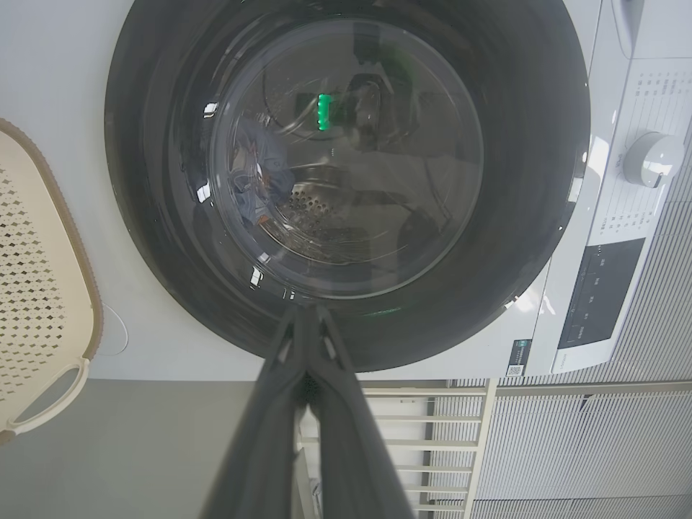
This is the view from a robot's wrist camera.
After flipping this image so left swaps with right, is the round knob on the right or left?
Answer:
left
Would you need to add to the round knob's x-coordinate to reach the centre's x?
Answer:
no
